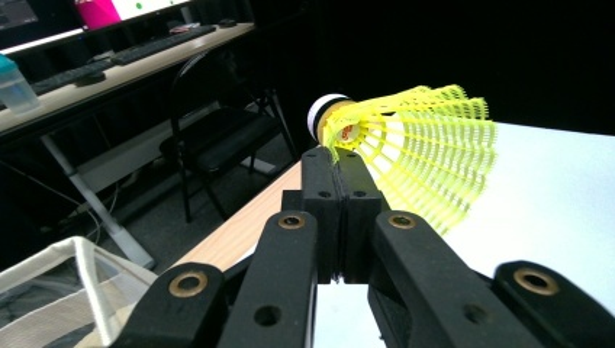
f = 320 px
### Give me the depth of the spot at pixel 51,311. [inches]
It's roughly 7.2 inches from the lens.

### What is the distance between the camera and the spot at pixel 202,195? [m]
1.683 meters from the camera.

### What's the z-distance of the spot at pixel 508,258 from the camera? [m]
It's 0.325 meters away.

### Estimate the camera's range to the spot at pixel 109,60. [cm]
The camera is 129.0 centimeters from the spot at pixel 109,60.

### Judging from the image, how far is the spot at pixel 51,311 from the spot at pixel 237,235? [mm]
That's roughly 288 millimeters.

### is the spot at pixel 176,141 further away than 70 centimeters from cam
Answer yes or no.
yes

